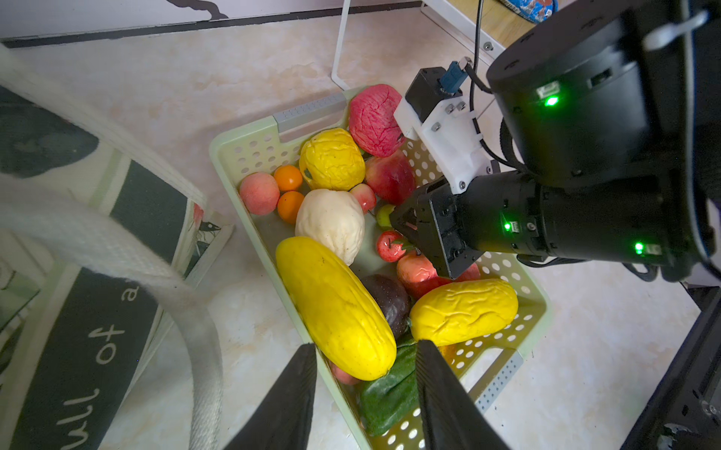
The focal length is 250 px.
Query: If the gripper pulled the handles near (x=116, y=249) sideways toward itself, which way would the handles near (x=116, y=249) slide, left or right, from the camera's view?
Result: right
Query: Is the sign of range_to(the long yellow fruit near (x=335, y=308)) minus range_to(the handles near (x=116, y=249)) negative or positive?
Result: positive
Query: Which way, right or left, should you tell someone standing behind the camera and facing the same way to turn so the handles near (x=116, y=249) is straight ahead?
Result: left
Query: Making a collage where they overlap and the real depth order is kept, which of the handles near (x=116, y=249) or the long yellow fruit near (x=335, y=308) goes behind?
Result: the long yellow fruit
